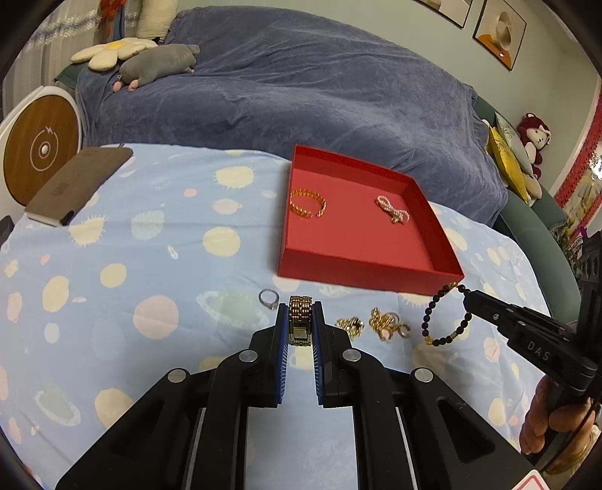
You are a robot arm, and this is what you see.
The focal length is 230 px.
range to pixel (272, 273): 9.9 inches
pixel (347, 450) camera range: 5.8 inches
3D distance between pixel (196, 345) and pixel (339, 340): 5.9 inches
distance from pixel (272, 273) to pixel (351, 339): 4.3 inches
